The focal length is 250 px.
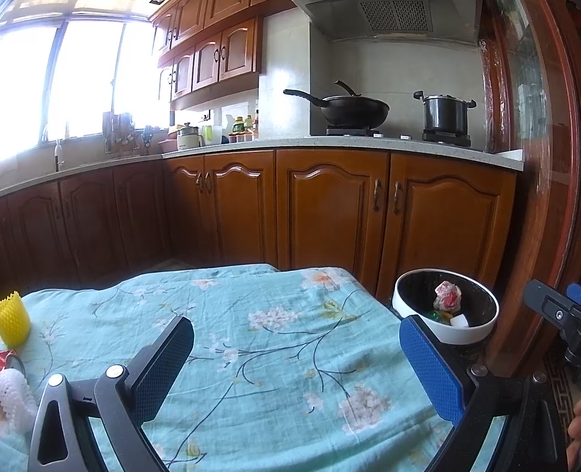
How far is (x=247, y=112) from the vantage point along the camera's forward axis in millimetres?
1691

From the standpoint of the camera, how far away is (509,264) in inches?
28.87

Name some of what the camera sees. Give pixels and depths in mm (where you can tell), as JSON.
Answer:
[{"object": "yellow foam net sleeve", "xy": [11, 319]}, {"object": "pot", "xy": [443, 115], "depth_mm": 888}, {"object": "wok", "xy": [350, 111], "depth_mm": 1049}, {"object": "teal floral cloth", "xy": [272, 353], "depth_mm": 332}, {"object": "white foam net", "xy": [14, 398]}, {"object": "bin", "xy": [403, 298]}]

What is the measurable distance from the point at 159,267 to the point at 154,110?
1.264 m

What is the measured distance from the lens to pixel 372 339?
0.347 m

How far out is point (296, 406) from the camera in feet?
0.799

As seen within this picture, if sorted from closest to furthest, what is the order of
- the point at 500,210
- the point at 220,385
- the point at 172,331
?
the point at 172,331, the point at 220,385, the point at 500,210

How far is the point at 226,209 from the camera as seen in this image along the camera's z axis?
1356mm

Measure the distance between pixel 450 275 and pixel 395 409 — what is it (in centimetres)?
38.9

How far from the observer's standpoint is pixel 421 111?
1.201m

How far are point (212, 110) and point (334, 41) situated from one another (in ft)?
3.629

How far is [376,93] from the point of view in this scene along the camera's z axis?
1.315 m

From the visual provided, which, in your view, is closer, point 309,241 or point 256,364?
point 256,364

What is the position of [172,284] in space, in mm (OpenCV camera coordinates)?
(-261, 105, 516)

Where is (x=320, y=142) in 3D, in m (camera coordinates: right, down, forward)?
(0.117, -0.371, 0.967)

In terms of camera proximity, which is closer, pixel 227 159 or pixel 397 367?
pixel 397 367

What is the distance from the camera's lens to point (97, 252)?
3.950 feet

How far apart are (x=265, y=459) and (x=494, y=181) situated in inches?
38.25
